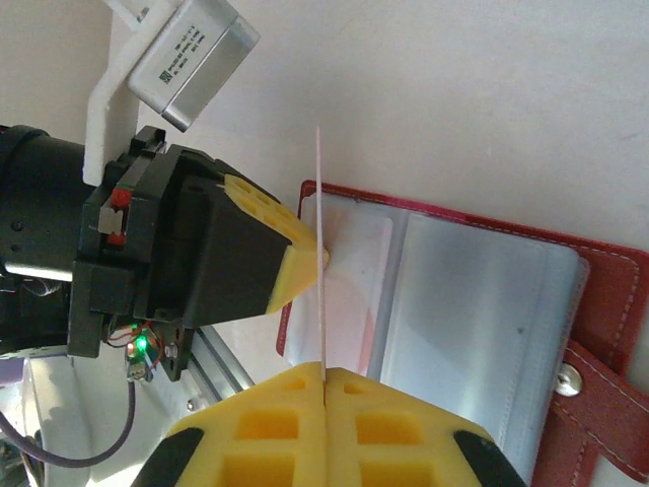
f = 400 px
Compared with the spot at pixel (358, 412), is the spot at pixel (303, 111) closer to the camera? Format: JSON
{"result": false}

Out of the spot at pixel (317, 66) and the spot at pixel (465, 186), which one is the farther away? Format: JSON
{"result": "spot at pixel (317, 66)"}

Need depth of the spot at pixel (459, 231) from the camera. I need it in millimetres. Format: JSON
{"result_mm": 142}

